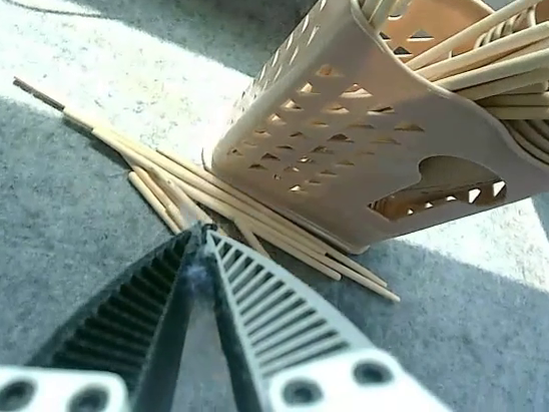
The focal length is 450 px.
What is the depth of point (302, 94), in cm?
22.3
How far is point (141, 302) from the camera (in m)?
0.103
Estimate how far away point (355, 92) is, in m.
0.217
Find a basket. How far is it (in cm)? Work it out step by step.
Location: (341, 138)
Opposite edges: (285, 41), (503, 204)
Apparent size = √((503 - 285)² + (204 - 41)²) = 272 px
Physical size ≈ 14.5 cm
Distance from the camera = focal length · physical size / apparent size = 450 · 14.5 / 272 = 24.0 cm
